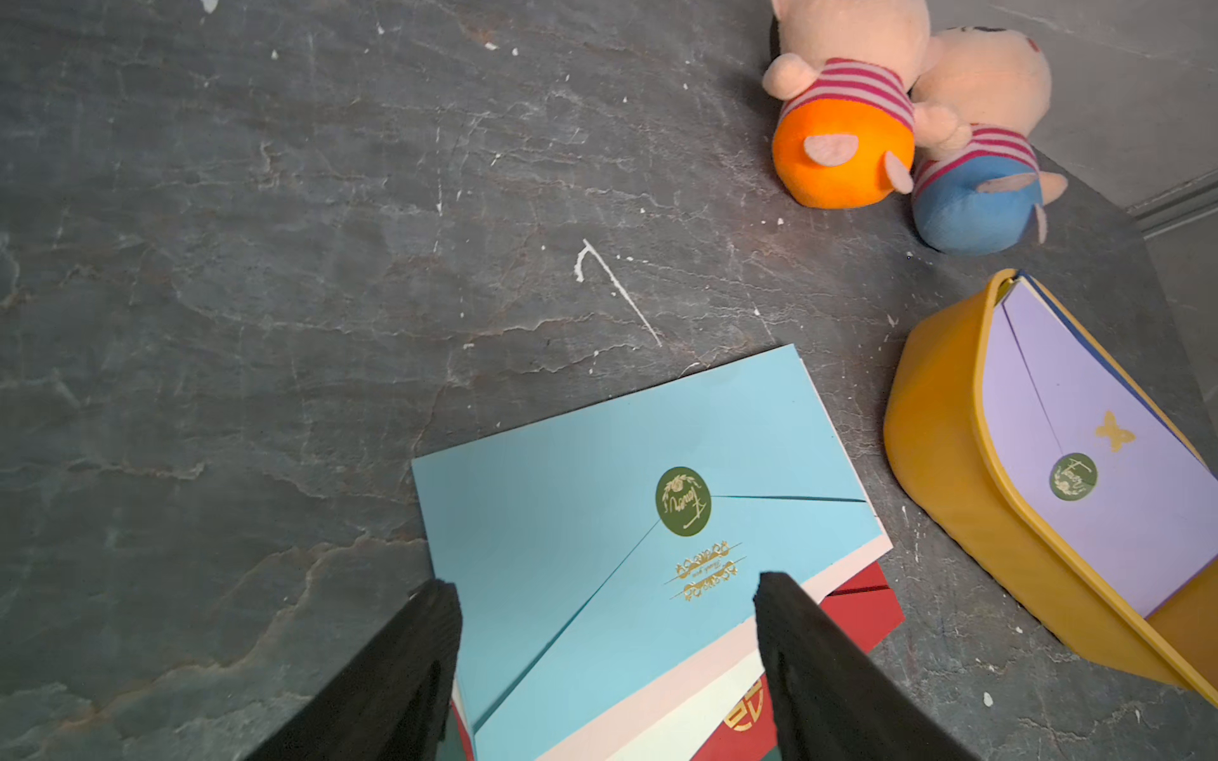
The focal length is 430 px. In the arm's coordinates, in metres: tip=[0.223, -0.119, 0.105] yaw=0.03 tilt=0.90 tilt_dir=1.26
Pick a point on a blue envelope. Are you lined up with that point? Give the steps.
Blue envelope: pixel (606, 521)
Where the gripper would land if lowered straight down: (519, 574)
Error right in the image ≈ 0.040 m
Error up in the image ≈ 0.020 m
Image right, in the arm's axes = (cos(yaw), sin(yaw)) = (cos(0.03), sin(0.03)) = (1.000, 0.030)
Image up, in the arm's axes = (-sin(yaw), cos(yaw)) = (-0.030, 1.000)
Move = error right × image right + error up × image up = 0.040 × (1.000, 0.030) + 0.020 × (-0.030, 1.000) = (0.039, 0.021) m
New position = tip + move = (0.223, -0.119) + (0.039, 0.021) = (0.262, -0.098) m
Length of the move = √(0.039² + 0.021²) = 0.044 m
Lined up (within 0.02 m)? 0.044 ≥ 0.02, so no
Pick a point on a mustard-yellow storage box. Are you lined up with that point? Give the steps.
Mustard-yellow storage box: pixel (949, 471)
Where the gripper would land if lowered straight down: (519, 574)
Error right in the image ≈ 0.224 m
Error up in the image ≈ 0.043 m
Image right, in the arm's axes = (cos(yaw), sin(yaw)) = (cos(0.03), sin(0.03)) = (1.000, 0.030)
Image up, in the arm's axes = (-sin(yaw), cos(yaw)) = (-0.030, 1.000)
Move = error right × image right + error up × image up = 0.224 × (1.000, 0.030) + 0.043 × (-0.030, 1.000) = (0.223, 0.050) m
New position = tip + move = (0.223, -0.119) + (0.223, 0.050) = (0.446, -0.069) m
Length of the move = √(0.223² + 0.050²) = 0.229 m
Lined up (within 0.02 m)? 0.229 ≥ 0.02, so no
